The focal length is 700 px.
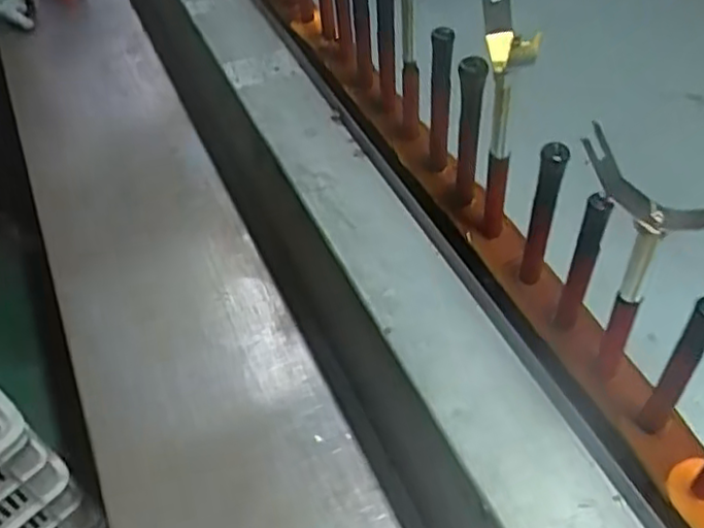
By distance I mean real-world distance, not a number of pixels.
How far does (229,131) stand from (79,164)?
22.26 inches

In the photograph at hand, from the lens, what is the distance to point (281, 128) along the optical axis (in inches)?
31.09

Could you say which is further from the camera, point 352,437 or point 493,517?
point 352,437

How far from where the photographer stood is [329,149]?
2.479 ft

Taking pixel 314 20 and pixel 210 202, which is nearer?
pixel 314 20

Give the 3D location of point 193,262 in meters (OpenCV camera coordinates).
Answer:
(-0.208, -0.002, 0.914)

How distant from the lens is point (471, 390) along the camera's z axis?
543mm

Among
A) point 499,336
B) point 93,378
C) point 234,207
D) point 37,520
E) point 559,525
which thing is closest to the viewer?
point 559,525

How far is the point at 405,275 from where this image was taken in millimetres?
618

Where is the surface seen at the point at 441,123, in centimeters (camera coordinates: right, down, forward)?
(8.5, -13.4, 66.3)

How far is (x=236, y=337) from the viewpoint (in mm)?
807

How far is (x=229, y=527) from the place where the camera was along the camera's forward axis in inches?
26.01

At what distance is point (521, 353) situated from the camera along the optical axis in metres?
0.563

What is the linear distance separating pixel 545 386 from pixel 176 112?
0.825 m

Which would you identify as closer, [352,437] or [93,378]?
[352,437]

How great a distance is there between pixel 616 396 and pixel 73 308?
0.668m

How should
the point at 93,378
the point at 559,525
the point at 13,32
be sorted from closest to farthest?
the point at 559,525, the point at 93,378, the point at 13,32

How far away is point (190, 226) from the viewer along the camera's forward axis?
0.987m

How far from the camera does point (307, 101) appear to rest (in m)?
0.821

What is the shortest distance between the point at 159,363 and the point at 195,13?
20.90 inches

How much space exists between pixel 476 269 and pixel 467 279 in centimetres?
4.2

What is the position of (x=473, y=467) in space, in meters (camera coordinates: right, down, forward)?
(0.087, 0.146, 0.501)

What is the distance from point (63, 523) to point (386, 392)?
2.747 feet
